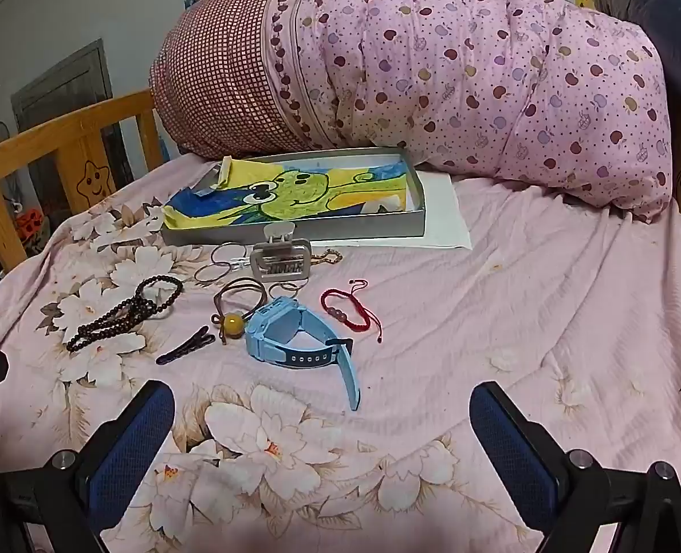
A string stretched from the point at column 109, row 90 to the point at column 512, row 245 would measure 1646 mm.
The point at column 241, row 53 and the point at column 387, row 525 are 677 mm apart.
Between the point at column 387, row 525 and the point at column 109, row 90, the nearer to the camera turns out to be the point at column 387, row 525.
